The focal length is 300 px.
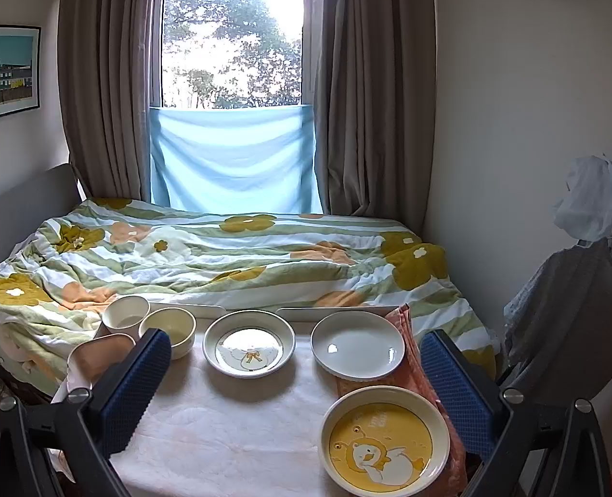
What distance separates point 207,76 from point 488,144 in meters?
1.358

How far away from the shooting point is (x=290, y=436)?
13.80 inches

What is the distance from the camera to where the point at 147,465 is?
27.1 cm

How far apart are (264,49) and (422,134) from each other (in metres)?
0.914

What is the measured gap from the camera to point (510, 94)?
0.698 m

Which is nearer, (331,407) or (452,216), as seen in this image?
(331,407)

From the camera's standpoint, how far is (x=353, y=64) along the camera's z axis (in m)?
1.149

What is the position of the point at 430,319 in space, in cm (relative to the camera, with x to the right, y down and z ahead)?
(36.4, 20.7, 78.8)

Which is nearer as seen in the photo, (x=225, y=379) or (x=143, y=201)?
(x=225, y=379)

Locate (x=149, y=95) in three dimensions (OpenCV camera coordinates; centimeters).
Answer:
(-79.8, -79.1, 120.3)

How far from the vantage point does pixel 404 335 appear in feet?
1.621

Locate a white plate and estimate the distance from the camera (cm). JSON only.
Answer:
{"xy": [359, 346], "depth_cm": 51.4}

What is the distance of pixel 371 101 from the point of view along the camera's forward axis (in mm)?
1229

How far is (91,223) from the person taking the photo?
1.128 meters

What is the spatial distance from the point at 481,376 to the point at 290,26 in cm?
164.2

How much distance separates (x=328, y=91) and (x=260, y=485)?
1445mm

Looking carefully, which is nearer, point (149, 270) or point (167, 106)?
point (149, 270)

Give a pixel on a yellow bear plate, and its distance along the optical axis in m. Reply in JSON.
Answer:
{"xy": [385, 442], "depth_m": 0.335}

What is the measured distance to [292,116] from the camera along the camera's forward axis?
1444 millimetres
